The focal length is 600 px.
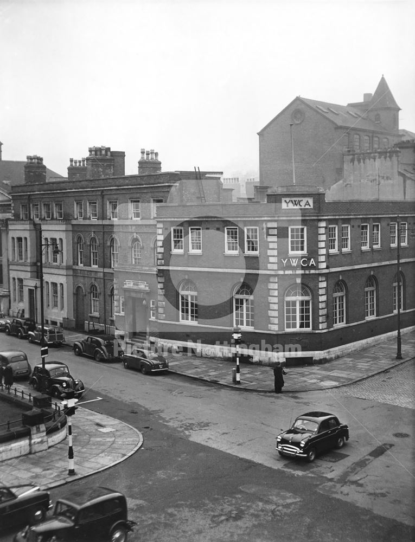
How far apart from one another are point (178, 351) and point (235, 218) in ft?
32.3

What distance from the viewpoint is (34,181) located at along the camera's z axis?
59.5 metres

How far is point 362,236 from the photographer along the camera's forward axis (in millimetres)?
40594

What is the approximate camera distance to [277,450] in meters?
22.6

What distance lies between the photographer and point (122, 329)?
45.3 m

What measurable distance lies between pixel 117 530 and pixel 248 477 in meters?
5.86

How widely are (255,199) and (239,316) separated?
33.2 feet

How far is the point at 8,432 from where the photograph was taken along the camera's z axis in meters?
22.2

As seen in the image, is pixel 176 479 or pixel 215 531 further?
pixel 176 479

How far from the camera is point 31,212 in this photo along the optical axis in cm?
5688

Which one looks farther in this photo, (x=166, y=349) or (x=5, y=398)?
(x=166, y=349)

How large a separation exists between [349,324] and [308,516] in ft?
76.3

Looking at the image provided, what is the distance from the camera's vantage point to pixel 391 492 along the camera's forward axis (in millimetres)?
18750

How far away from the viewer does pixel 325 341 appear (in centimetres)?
3706

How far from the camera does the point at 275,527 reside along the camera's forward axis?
54.1 ft

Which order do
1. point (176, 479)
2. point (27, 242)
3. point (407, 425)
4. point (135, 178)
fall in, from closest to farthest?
1. point (176, 479)
2. point (407, 425)
3. point (135, 178)
4. point (27, 242)

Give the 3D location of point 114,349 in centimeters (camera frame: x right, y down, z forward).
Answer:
(-608, 518, 3950)

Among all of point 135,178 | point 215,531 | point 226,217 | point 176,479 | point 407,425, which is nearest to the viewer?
point 215,531

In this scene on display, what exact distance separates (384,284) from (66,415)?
27.8 metres

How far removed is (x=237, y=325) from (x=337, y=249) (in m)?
7.93

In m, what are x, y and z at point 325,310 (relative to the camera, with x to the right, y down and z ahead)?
(7.27, 2.42, 37.03)

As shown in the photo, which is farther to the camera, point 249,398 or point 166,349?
point 166,349

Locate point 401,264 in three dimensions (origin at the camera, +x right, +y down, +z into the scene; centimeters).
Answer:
(1452, -51, 4516)
